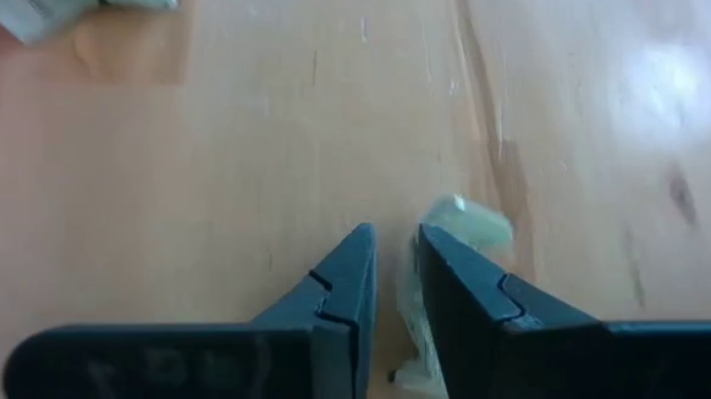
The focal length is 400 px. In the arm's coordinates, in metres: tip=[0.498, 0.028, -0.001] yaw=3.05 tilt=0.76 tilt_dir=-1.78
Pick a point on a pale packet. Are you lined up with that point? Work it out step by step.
Pale packet: pixel (462, 226)
Spot straight below the gripper: (400, 252)
Offset right in the picture: about 0.018 m
Offset up in the picture: about 0.008 m
Picture right, in the arm's axes = (cos(yaw), sin(yaw)) = (cos(3.05), sin(3.05)) = (-0.996, 0.091)
Picture up, in the arm's axes = (-sin(yaw), cos(yaw)) = (-0.091, -0.996)
Move = offset right * picture right + offset up * picture up = 0.018 * (-0.996, 0.091) + 0.008 * (-0.091, -0.996) = (-0.019, -0.006) m
Target = tip + move = (0.498, 0.028) + (-0.019, -0.006) = (0.479, 0.022) m
Length of the move = sqrt((-0.019)^2 + (-0.006)^2) = 0.01992 m
Lined up (within 0.02 m)? 0.01992 < 0.02, so yes
